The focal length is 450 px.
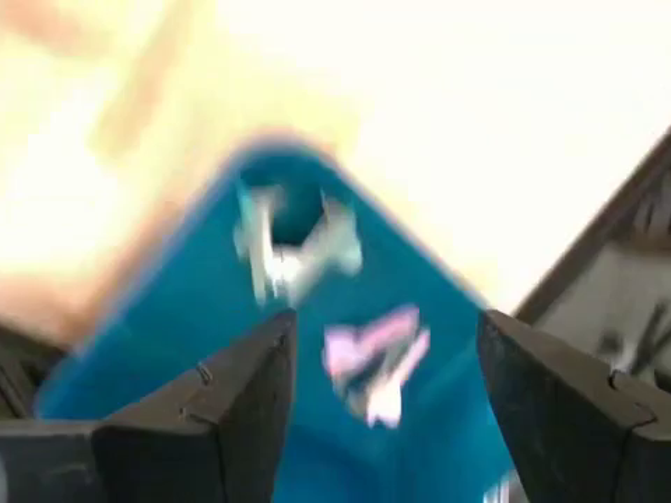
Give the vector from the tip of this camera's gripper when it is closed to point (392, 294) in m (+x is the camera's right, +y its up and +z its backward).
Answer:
(0.017, -0.002, -0.127)

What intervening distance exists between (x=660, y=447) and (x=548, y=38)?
0.21 meters

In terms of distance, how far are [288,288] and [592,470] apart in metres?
0.17

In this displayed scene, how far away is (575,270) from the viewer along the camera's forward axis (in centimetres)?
26.8

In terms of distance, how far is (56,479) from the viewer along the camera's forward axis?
0.118 feet

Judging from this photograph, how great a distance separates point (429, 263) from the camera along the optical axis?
230 millimetres

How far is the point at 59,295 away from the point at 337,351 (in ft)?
0.43

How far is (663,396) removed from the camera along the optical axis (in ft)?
0.21

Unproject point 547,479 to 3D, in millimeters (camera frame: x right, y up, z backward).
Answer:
(35, -38, -73)

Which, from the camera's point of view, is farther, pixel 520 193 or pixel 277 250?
pixel 520 193

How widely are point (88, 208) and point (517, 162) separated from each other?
0.657ft

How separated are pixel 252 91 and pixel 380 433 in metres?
0.20

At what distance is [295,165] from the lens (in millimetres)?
189

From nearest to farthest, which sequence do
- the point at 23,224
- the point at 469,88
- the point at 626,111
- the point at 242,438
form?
1. the point at 242,438
2. the point at 23,224
3. the point at 469,88
4. the point at 626,111

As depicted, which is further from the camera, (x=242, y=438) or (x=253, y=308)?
(x=253, y=308)

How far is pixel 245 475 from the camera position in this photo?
6.9 centimetres

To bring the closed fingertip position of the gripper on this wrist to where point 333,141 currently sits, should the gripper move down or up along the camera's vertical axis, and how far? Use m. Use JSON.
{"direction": "up", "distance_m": 0.068}

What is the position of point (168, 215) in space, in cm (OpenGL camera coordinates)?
(-7.1, 1.5, -19.5)

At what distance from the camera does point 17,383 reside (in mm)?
173

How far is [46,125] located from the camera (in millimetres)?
169

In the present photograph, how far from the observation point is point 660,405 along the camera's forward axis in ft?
0.20

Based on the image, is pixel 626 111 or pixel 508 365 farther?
pixel 626 111

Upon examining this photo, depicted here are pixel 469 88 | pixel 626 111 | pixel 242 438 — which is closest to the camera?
pixel 242 438

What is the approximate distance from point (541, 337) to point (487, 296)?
7.19 inches

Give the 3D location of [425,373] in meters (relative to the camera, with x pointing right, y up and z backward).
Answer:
(0.052, -0.071, -0.259)

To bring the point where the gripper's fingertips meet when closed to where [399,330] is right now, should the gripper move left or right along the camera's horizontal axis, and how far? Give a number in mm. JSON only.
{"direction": "right", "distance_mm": 22}

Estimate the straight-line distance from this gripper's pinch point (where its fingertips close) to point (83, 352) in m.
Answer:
0.10
